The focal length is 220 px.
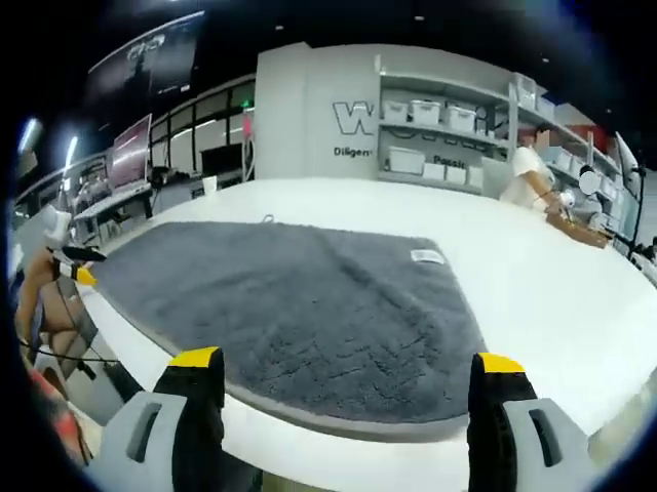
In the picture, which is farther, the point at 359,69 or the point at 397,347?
the point at 359,69

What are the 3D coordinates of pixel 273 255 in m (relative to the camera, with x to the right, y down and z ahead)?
(-0.100, 0.001, 0.313)

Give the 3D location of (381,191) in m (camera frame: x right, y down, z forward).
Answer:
(0.168, -0.263, 0.858)

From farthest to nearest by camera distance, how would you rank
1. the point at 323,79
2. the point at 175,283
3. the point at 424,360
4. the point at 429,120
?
the point at 323,79 > the point at 429,120 > the point at 175,283 > the point at 424,360

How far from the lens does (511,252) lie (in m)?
0.359

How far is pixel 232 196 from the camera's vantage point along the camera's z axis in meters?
0.806

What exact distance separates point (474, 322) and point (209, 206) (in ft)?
2.658

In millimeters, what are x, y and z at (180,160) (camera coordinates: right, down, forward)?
(-3461, -2041, 3396)

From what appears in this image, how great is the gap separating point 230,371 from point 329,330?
9.6cm

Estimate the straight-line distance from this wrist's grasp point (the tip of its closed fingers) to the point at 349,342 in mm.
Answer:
54

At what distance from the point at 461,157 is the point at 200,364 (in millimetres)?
3087

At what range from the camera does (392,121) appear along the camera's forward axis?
183.3 centimetres

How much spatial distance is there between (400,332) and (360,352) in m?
0.044

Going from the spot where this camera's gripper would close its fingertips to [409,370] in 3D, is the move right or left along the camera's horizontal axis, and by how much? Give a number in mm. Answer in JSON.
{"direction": "right", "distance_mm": 43}

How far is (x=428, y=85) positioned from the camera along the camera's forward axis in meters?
1.702

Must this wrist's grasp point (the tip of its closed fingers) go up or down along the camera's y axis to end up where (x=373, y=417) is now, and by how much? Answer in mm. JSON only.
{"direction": "down", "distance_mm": 55}

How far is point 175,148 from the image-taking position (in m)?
3.272

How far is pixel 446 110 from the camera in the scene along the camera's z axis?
1706 millimetres

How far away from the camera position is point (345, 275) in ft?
0.891

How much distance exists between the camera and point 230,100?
2.814 meters

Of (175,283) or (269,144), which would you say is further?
(269,144)

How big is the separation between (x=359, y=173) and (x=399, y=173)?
0.713 meters

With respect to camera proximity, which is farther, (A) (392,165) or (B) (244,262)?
(A) (392,165)

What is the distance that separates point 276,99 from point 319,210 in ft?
8.902

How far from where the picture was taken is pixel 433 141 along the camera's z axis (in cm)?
232.3

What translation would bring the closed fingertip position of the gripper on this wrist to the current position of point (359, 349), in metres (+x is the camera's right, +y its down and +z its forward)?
(0.005, 0.024, 0.043)

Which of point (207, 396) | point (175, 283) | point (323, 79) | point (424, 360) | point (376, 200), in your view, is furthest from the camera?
point (323, 79)
